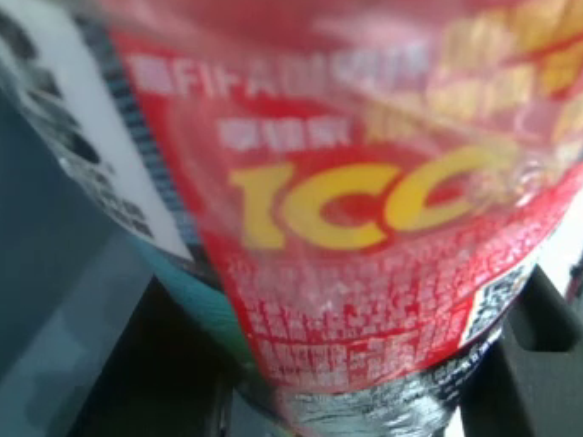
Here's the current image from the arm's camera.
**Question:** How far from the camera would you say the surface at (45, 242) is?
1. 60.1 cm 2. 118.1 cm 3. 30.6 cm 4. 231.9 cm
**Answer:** 3.

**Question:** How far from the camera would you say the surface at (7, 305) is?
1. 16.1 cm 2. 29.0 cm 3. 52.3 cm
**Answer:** 2.

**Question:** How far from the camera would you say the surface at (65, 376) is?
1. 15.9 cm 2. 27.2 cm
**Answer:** 2.

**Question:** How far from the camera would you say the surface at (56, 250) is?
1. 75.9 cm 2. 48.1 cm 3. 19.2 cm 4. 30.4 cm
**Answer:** 4.

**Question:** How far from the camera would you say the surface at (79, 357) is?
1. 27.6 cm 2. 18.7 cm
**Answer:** 1.

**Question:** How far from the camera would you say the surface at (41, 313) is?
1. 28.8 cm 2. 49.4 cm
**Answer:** 1.

